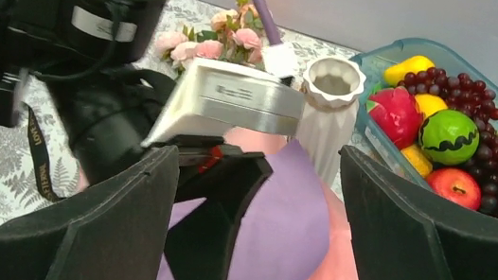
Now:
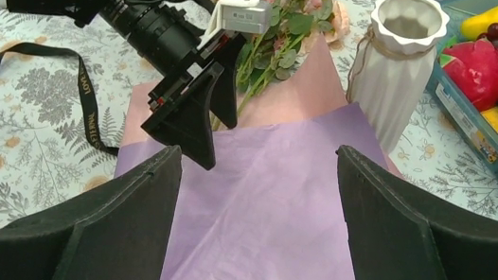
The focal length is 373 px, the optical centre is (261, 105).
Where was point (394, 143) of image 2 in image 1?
[331, 178]
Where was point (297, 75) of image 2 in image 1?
hidden
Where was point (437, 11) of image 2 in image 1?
[356, 71]
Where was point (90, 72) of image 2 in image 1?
[40, 122]
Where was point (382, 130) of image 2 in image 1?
[321, 167]
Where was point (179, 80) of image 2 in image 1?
hidden
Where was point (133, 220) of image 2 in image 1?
on the gripper
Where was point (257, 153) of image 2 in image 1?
hidden
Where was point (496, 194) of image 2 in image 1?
hidden
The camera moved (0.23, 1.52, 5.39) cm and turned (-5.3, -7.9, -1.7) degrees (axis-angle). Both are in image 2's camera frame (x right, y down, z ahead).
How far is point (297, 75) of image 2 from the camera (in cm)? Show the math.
In image 1: hidden, so can't triangulate
Depth by eye ≈ 59.9 cm
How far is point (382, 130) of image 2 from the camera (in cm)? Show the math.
In image 1: (321, 167)
Lens distortion: small
Corrected for the turn = (321, 167) rotated by (5.3, 7.9, 1.7) degrees = (373, 136)
Disparity in x = 373 - 382 = -9 px, too small to triangulate
Depth by eye ≈ 44.4 cm
